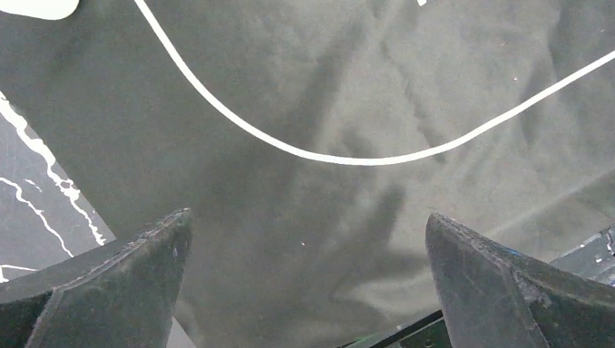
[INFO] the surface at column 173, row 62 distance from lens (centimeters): 25.4
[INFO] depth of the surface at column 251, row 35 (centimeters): 25.1
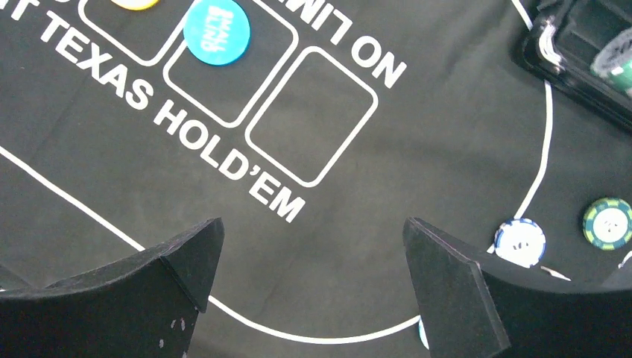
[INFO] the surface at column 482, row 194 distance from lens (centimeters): 26.5
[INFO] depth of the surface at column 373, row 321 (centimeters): 27.7
